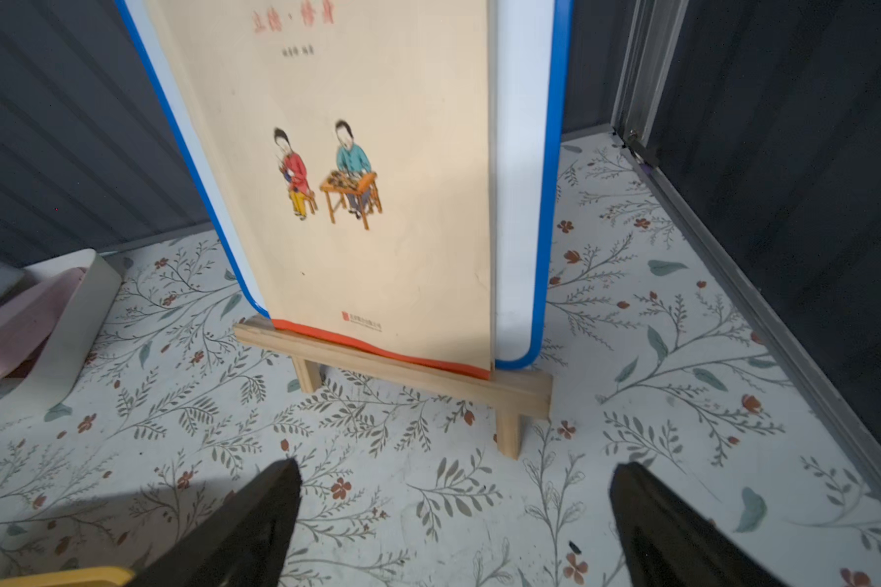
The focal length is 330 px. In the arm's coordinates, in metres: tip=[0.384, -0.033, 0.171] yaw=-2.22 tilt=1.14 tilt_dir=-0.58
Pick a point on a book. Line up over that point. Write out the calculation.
Book: at (358, 179)
Where the gripper would land: (498, 531)
Gap right in the image ≈ -0.046 m
Gap up in the image ≈ 0.116 m
Image right, in the arm's axes = (cos(yaw), sin(yaw)) = (cos(-2.22), sin(-2.22)) = (-0.605, -0.797)
Image up, in the arm's axes = (-sin(yaw), cos(yaw)) = (0.797, -0.605)
Move = gap right × image right + gap up × image up = -0.046 × (-0.605, -0.797) + 0.116 × (0.797, -0.605) = (0.120, -0.034) m
Goal = tip + move = (0.384, -0.033) + (0.120, -0.034) = (0.504, -0.067) m
Distance to move = √(0.120² + (-0.034)²) = 0.125 m
Lined up before moving (within 0.02 m)? 0.125 ≥ 0.02, so no
